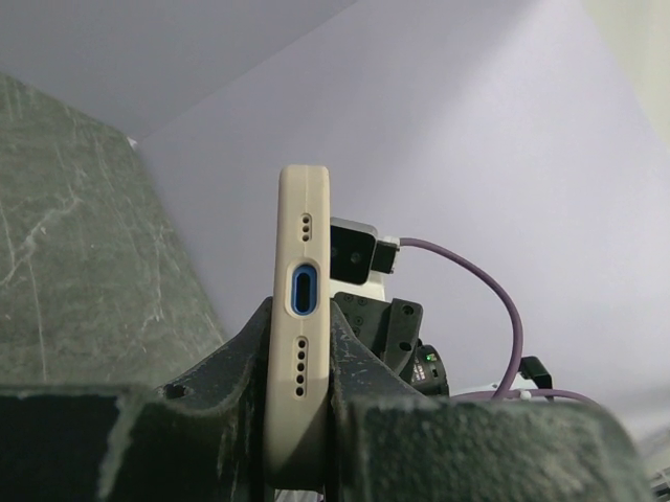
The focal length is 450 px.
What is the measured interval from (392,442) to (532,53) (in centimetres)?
96.0

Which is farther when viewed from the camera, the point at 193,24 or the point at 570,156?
the point at 570,156

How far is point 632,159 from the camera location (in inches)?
31.88

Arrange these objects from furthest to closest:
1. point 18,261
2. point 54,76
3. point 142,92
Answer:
1. point 142,92
2. point 54,76
3. point 18,261

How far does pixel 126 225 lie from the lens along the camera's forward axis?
2.273 feet

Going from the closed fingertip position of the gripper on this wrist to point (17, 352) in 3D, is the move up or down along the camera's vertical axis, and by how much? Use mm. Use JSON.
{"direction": "down", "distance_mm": 73}

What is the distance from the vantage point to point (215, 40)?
0.78 m

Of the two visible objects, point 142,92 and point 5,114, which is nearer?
point 5,114

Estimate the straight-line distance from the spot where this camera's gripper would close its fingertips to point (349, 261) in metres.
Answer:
0.19

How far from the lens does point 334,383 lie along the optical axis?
3.24 inches

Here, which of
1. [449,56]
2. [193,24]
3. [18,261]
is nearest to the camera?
[18,261]

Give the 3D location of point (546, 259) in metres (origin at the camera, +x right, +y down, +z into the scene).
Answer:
(0.380, 0.016, 0.818)

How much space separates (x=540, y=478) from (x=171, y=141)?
0.99m

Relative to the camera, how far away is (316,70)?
0.89 metres

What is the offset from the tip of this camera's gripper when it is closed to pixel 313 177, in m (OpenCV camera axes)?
(0.005, -0.036, -0.042)

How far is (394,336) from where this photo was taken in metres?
0.28

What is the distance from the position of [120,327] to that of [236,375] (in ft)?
1.75

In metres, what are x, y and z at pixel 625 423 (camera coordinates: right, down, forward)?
(0.505, 0.299, 0.789)

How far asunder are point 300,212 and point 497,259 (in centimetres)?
78.7

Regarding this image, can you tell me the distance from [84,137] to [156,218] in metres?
0.17

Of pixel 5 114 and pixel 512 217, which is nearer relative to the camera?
pixel 5 114

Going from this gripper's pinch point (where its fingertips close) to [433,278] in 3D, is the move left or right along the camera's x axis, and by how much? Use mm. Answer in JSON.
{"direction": "right", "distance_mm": 192}

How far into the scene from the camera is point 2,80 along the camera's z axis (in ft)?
1.93

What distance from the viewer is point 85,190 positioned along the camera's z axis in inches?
25.05

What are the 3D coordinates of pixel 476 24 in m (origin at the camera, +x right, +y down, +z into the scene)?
(0.267, -0.426, 0.854)

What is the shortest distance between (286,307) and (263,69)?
907mm

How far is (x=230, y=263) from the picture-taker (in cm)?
89.4
